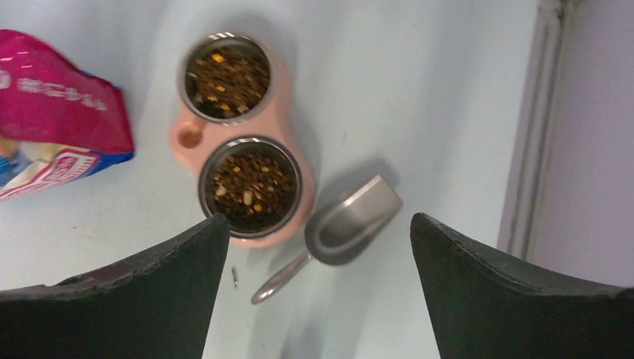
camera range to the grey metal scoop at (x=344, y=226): 0.425 m
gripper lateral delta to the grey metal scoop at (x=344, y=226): Right: 0.033 m
